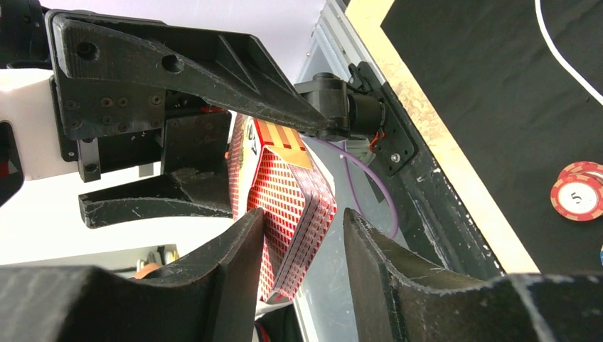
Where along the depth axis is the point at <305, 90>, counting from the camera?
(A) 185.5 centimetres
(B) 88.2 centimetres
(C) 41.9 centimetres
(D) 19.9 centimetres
(C) 41.9 centimetres
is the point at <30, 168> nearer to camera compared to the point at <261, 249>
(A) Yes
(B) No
(B) No
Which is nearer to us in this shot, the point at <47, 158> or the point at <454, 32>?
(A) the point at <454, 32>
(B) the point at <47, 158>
(B) the point at <47, 158>
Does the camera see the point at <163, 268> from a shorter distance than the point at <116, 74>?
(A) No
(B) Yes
(B) Yes
